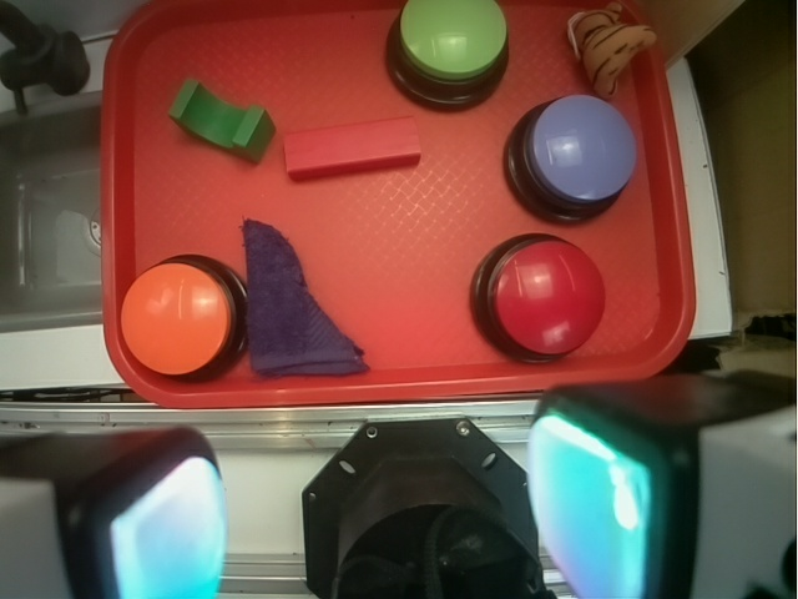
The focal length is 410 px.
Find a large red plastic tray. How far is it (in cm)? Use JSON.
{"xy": [392, 243], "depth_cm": 28.6}
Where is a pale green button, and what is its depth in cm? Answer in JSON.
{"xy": [453, 38], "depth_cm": 25.6}
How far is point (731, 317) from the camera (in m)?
0.29
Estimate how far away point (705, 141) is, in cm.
29.2
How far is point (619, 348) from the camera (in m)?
0.29
